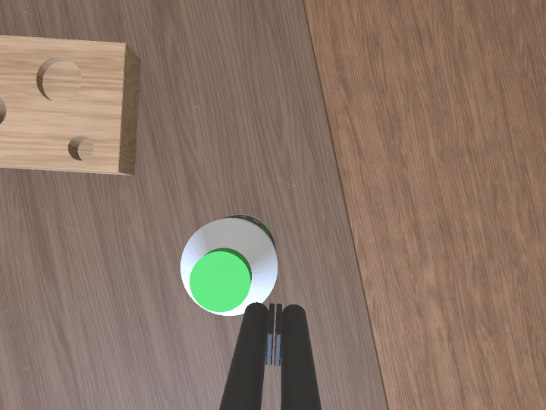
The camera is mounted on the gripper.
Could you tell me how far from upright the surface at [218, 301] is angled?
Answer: ~90°.
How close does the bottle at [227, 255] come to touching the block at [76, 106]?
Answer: ~3.2in.
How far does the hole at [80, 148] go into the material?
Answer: ~0.5in.
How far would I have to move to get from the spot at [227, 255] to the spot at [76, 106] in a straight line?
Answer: ~7.3in.
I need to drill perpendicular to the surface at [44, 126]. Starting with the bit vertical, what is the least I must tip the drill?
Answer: ~0°.
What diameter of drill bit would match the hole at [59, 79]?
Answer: ~1.4in.
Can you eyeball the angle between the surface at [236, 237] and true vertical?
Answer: ~35°.
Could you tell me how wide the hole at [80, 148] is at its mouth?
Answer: ~0.8in.
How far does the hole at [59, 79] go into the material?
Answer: ~0.3in.
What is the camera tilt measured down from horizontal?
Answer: ~89°.
